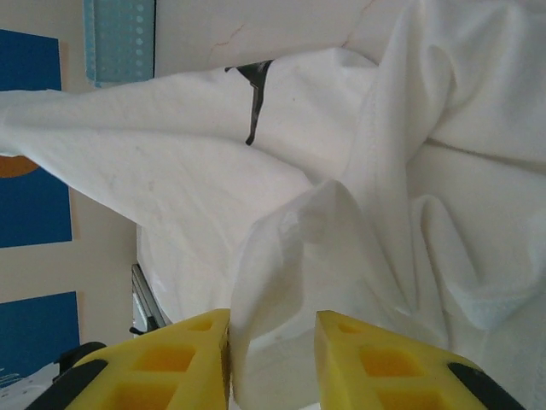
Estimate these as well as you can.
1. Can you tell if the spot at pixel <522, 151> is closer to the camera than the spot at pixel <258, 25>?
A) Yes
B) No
A
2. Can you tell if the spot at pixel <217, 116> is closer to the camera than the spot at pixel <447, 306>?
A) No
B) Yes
A
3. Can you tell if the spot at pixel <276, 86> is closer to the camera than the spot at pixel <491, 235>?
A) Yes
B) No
B
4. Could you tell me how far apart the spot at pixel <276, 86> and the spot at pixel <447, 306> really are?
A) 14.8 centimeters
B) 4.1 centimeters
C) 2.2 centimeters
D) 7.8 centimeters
A
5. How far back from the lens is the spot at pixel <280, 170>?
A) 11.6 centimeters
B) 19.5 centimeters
B
